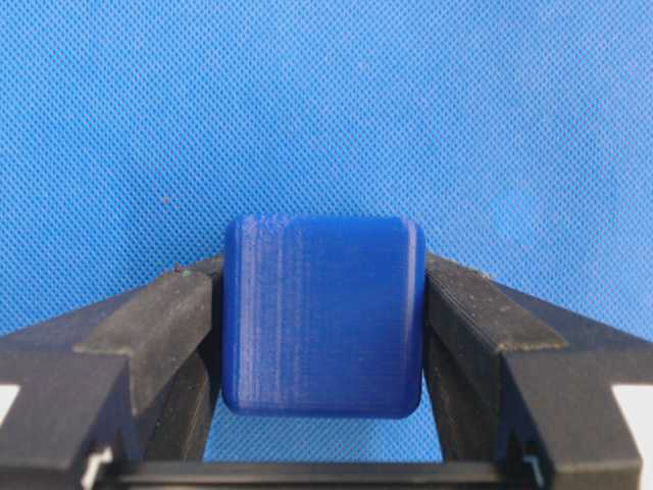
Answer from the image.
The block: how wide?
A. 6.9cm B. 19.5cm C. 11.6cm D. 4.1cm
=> D
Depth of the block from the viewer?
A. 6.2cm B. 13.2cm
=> B
